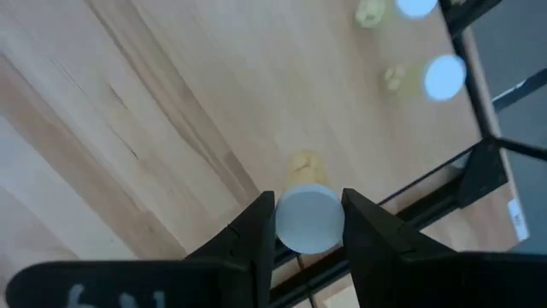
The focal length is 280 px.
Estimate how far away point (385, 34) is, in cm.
21.2
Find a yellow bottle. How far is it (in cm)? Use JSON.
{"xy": [308, 217], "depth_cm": 9.5}
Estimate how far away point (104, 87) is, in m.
0.235
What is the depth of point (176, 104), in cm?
24.8
